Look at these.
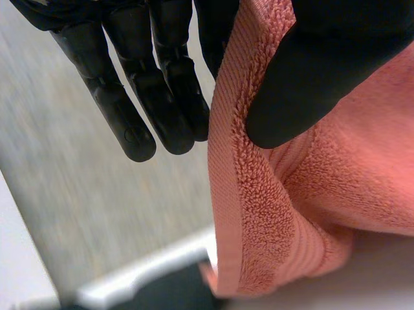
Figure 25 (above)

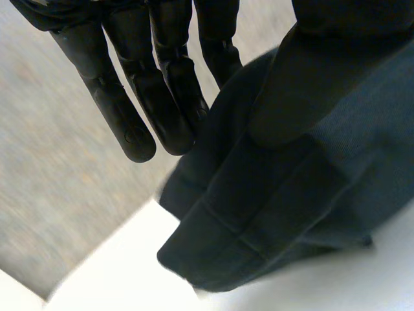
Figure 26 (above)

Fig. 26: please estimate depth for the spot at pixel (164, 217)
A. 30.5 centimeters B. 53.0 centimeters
B.
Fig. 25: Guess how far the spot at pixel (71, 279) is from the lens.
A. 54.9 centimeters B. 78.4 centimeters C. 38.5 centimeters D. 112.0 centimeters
A.
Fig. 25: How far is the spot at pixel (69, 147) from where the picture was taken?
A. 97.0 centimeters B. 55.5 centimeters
B.
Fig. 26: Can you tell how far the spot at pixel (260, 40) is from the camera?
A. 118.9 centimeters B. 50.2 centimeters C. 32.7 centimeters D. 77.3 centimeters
D.
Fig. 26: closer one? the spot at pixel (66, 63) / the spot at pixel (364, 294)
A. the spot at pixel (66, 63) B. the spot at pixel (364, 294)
B.
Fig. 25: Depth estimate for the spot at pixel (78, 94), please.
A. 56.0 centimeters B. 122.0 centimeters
A.
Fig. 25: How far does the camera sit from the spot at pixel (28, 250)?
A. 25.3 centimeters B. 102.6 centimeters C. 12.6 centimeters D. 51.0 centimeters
D.
